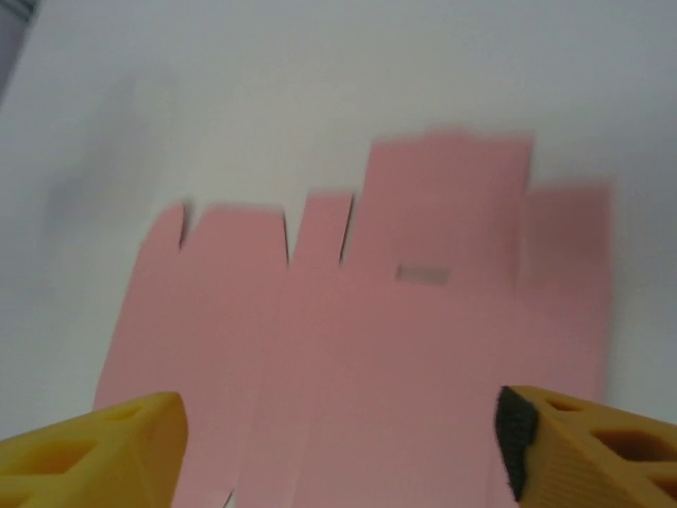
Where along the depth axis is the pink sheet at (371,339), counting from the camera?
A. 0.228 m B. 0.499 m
A
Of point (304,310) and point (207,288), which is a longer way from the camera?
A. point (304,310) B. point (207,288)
B
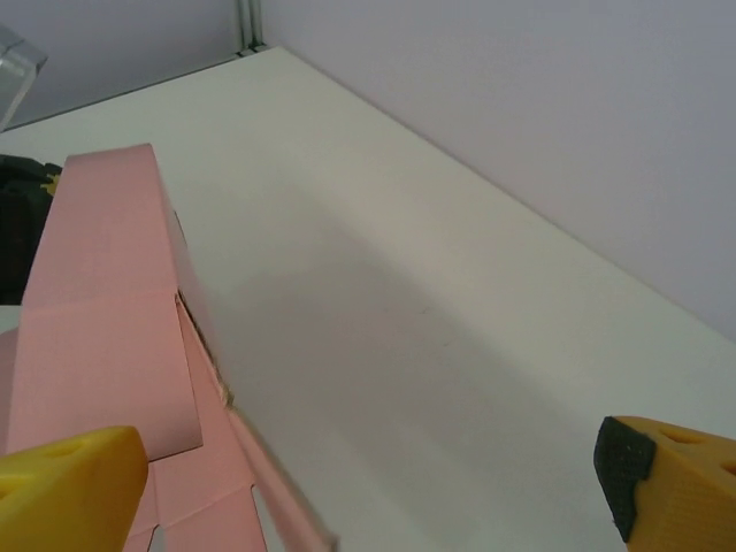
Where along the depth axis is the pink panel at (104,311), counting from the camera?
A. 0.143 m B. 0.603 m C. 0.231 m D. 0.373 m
A
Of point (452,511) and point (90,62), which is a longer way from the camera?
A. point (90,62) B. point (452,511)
A
